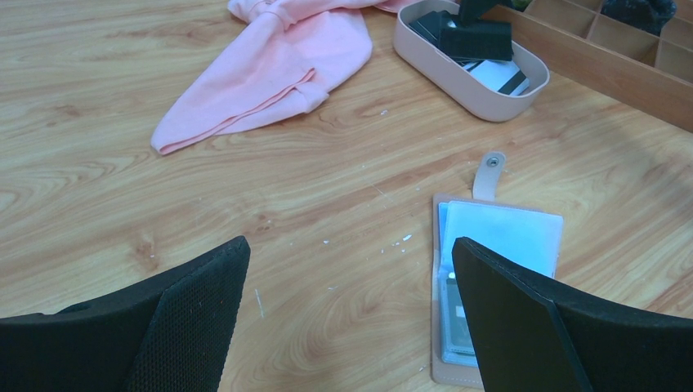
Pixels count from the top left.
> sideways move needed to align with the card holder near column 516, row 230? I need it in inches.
right 5.3 inches
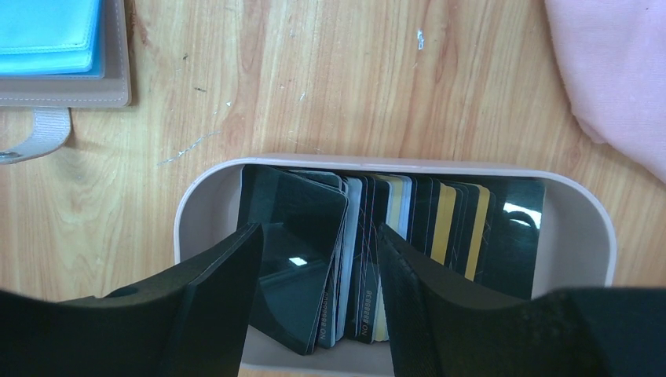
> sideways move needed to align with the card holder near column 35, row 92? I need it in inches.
left 6.1 inches
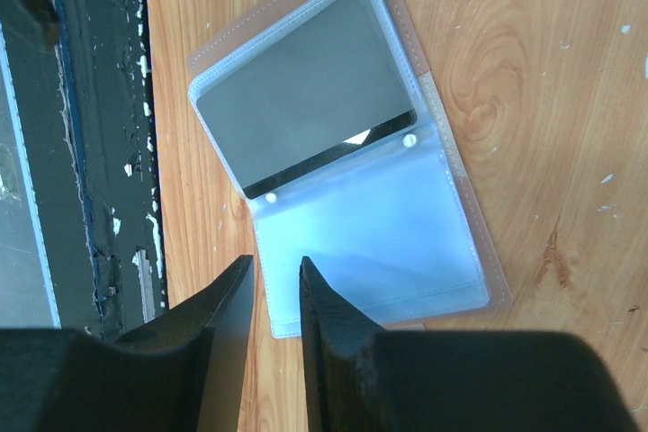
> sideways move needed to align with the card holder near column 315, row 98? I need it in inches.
right 0.7 inches
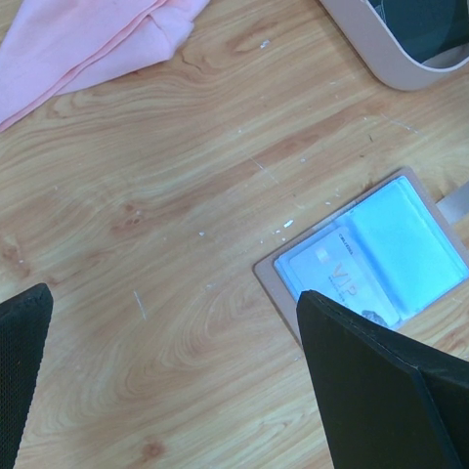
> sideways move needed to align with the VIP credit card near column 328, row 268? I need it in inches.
right 4.5 inches
